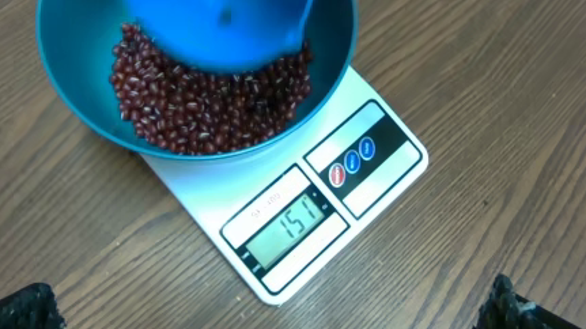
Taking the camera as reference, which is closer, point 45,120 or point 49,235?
point 49,235

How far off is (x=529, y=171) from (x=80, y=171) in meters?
0.324

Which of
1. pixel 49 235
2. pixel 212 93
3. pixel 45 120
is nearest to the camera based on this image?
pixel 212 93

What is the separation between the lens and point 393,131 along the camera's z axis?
0.311 meters

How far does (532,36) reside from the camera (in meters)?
0.366

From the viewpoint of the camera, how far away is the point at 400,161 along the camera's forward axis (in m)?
0.308

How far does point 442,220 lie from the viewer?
0.316m

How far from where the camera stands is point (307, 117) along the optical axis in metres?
0.216

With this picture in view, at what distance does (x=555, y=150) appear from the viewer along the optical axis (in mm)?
339

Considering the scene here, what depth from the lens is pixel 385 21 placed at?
356 mm

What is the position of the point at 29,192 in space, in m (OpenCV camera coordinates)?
(-0.180, 0.019, 0.294)

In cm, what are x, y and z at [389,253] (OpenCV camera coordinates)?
(6.6, 6.1, 30.6)

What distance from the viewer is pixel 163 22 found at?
185mm

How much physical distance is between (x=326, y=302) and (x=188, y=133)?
142mm

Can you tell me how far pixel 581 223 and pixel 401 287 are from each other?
0.470 ft

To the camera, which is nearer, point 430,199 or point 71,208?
point 71,208

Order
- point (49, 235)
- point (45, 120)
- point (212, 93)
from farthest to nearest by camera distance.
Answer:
point (45, 120), point (49, 235), point (212, 93)

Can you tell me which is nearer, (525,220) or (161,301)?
(161,301)

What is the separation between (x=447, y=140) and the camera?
0.333 meters

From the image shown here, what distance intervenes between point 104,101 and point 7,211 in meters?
0.109

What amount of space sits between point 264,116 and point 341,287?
0.411 feet

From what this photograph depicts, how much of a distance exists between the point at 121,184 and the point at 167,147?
0.066 meters

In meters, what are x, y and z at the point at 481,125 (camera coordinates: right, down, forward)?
(0.143, -0.030, 0.339)
